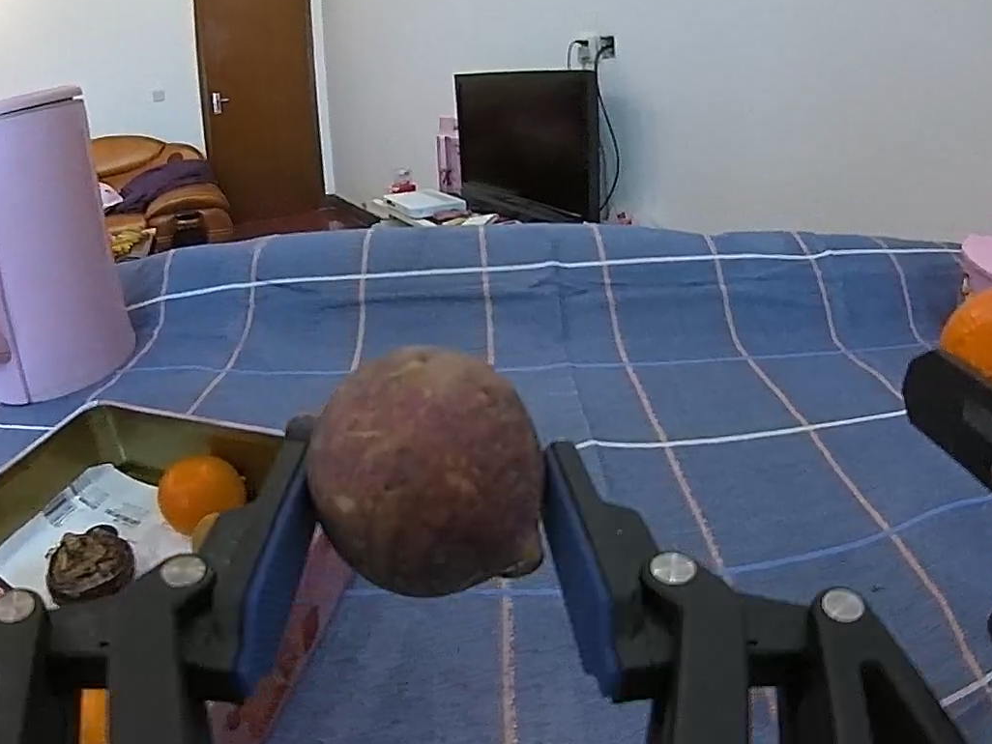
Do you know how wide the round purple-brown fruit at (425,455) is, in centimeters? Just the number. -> 4.1
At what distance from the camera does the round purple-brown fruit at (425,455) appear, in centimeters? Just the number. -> 9.2
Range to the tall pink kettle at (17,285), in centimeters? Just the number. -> 33.0
